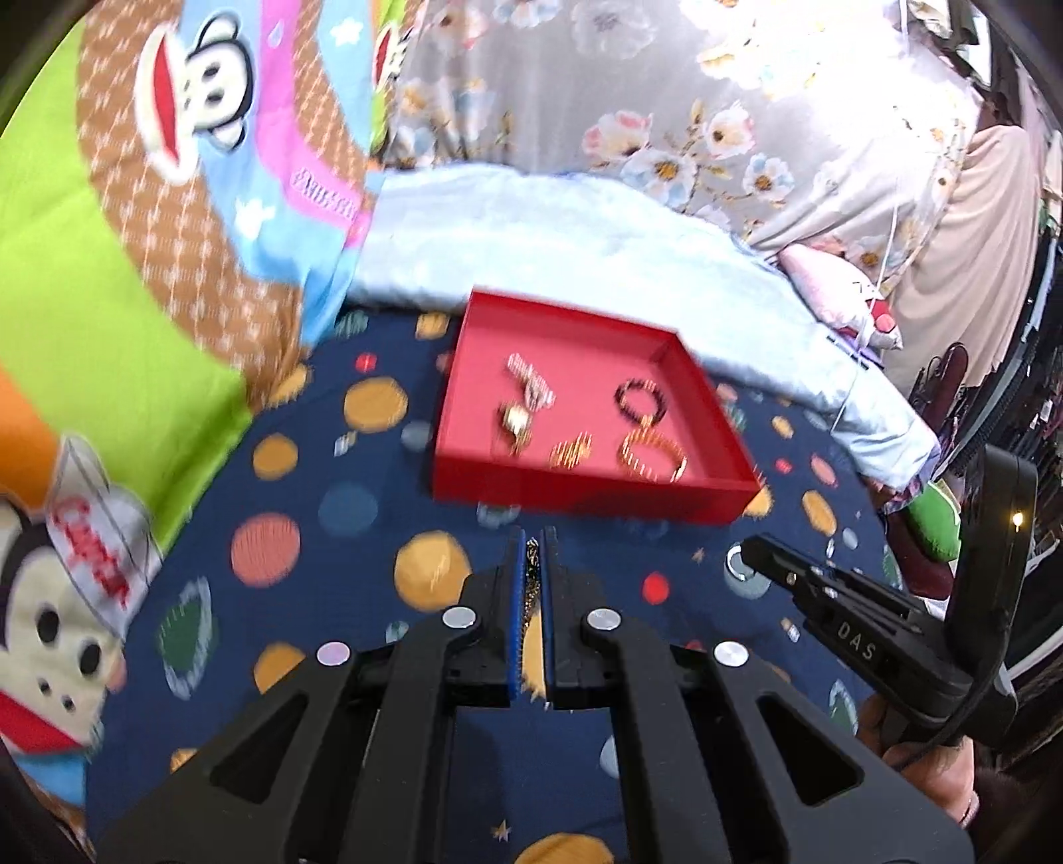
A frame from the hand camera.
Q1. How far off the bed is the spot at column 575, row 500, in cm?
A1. around 2.0 cm

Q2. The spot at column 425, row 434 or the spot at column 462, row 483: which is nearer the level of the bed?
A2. the spot at column 425, row 434

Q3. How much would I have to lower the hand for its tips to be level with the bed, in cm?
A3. around 11.2 cm

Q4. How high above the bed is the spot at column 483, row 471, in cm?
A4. around 3.8 cm

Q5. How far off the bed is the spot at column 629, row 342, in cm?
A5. around 2.2 cm

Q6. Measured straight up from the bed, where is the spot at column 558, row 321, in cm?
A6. around 2.9 cm

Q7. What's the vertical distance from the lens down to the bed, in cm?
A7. around 22.3 cm

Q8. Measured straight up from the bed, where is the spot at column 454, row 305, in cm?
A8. around 2.2 cm

